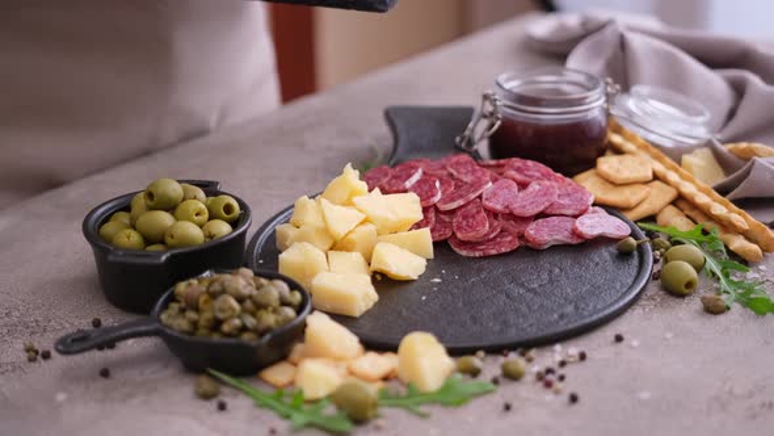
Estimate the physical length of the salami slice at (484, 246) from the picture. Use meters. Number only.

0.045

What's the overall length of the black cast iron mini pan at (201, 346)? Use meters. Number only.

0.138

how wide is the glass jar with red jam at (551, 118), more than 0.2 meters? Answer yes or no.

no

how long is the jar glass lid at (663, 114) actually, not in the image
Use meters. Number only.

0.080

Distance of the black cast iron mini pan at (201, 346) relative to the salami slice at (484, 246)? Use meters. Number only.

0.231

